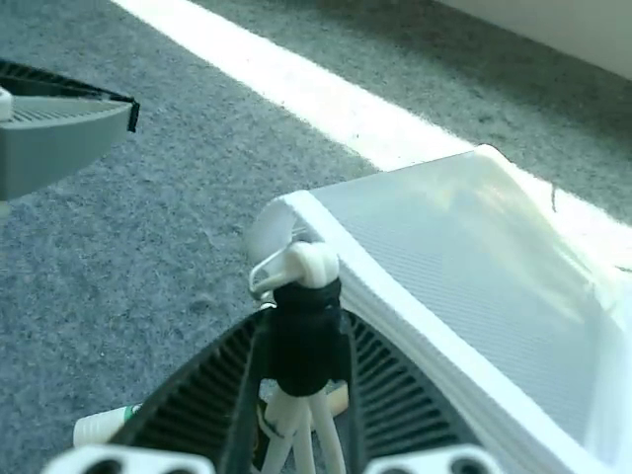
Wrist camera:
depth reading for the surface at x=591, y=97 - 390 millimetres
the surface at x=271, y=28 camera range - 427 millimetres
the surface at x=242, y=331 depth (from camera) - 111 millimetres
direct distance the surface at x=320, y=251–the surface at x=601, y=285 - 237 millimetres
